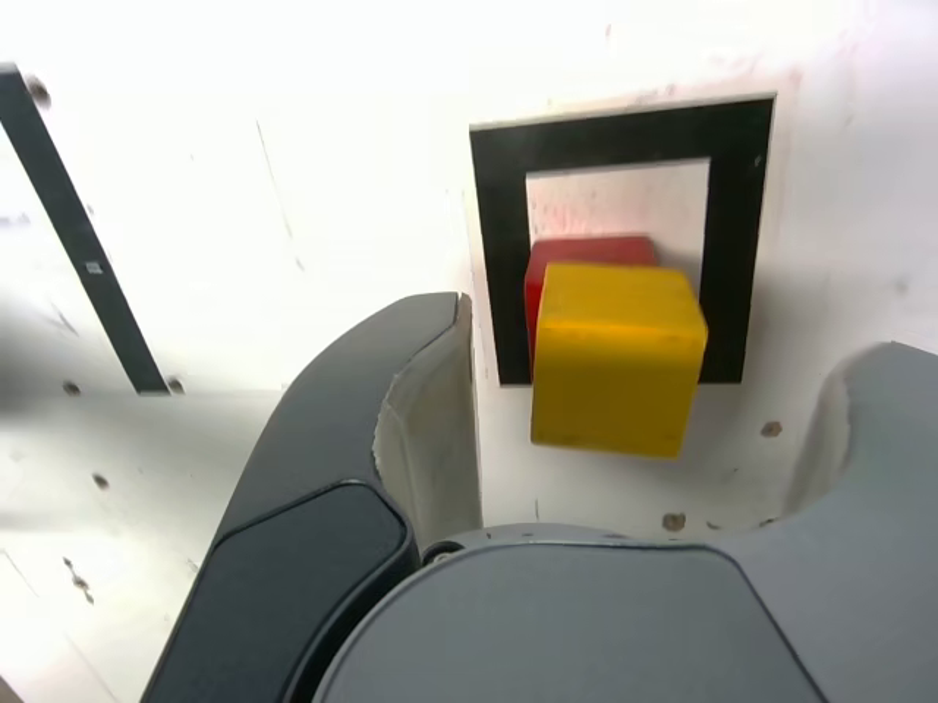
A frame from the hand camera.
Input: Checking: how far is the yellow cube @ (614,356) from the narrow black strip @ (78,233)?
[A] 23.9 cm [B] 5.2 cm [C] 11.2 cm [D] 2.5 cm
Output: A
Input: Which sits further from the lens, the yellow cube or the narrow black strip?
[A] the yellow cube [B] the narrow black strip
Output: B
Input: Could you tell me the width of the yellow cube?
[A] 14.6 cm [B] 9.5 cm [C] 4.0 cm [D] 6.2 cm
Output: C
